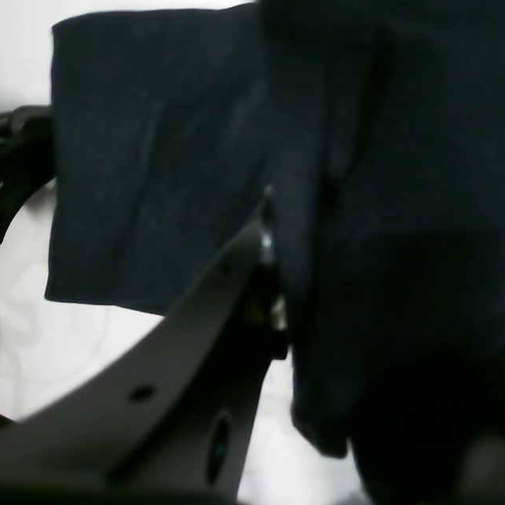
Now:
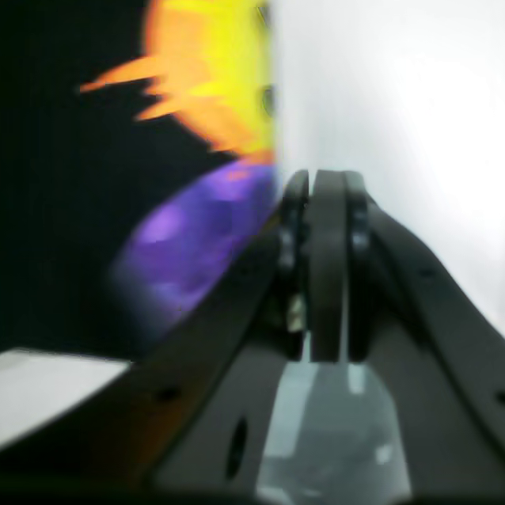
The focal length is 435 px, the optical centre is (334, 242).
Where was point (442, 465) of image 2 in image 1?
on the gripper
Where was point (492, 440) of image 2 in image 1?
on the gripper
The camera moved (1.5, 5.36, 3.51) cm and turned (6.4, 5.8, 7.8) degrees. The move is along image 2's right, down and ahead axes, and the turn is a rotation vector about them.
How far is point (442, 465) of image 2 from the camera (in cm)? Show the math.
Match in image 1: it moves with the camera, so can't triangulate
Depth ≈ 6.5 cm
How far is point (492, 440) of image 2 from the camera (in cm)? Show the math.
Match in image 1: it moves with the camera, so can't triangulate
Depth ≈ 5.1 cm
